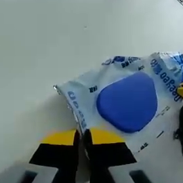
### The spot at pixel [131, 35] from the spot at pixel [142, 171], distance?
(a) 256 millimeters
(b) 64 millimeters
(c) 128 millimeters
a

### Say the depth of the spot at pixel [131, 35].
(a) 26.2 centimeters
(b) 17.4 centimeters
a

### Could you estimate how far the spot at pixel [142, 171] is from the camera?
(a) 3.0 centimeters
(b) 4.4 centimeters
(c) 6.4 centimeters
c

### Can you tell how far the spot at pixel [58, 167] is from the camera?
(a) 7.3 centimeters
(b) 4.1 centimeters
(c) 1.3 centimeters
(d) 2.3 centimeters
a

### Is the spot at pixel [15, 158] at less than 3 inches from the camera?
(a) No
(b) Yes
a

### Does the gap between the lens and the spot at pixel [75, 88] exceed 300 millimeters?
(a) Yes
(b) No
b

